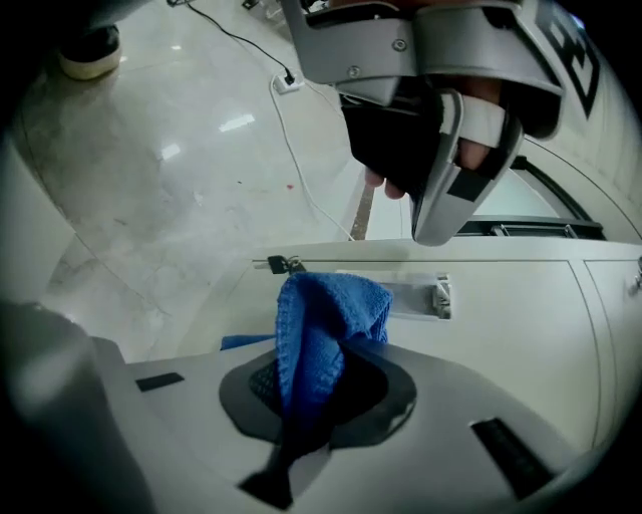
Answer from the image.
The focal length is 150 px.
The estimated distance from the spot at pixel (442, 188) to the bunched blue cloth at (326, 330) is 10.0 centimeters.
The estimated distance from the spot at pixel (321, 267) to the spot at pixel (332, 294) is 9.8 centimeters.
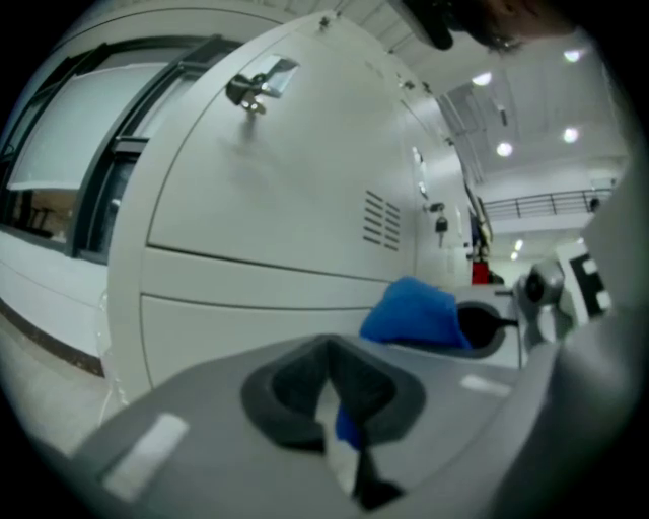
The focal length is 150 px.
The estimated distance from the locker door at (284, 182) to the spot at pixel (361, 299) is 13.2 centimeters.
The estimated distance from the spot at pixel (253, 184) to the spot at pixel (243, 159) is 2.3 centimeters.
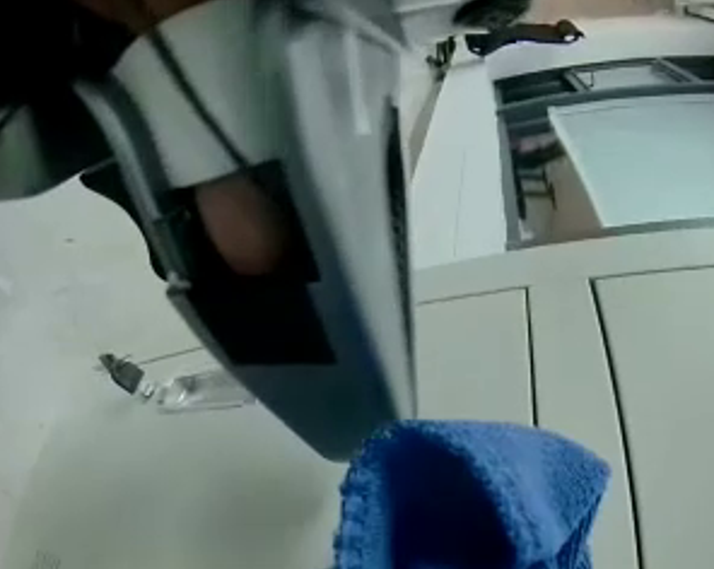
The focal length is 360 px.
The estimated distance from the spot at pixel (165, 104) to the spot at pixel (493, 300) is 15.7 centimeters.
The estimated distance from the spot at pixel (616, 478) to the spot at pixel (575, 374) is 4.4 centimeters.
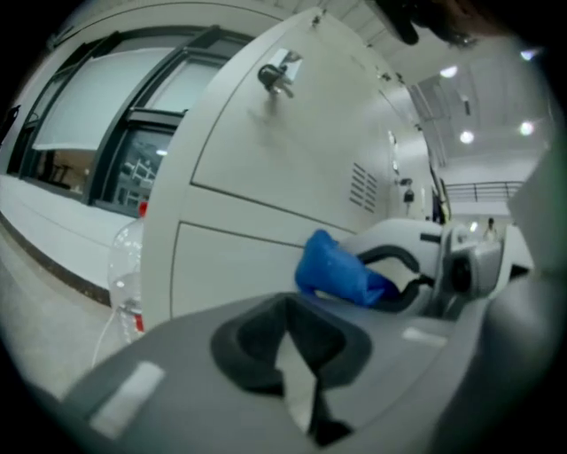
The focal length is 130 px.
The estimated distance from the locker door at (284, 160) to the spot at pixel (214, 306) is 15.6 centimeters.
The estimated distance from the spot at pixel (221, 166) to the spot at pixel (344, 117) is 19.9 centimeters.
